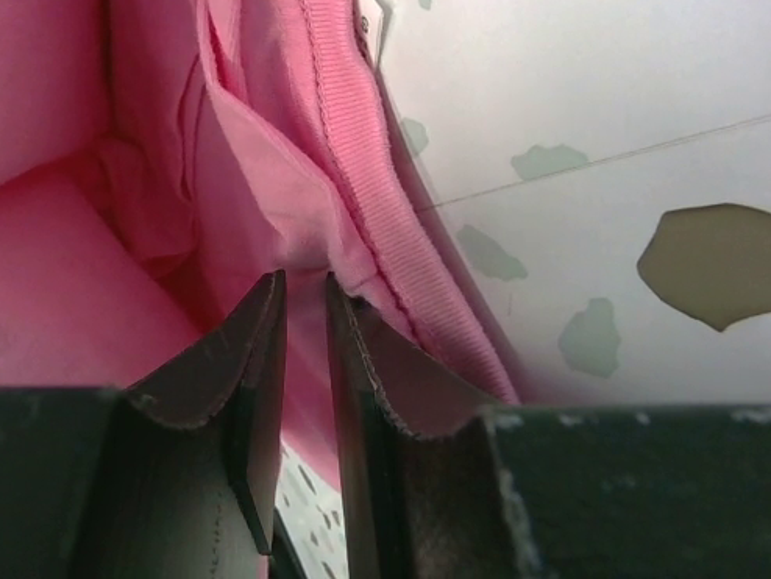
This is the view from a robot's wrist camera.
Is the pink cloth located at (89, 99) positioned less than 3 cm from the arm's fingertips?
No

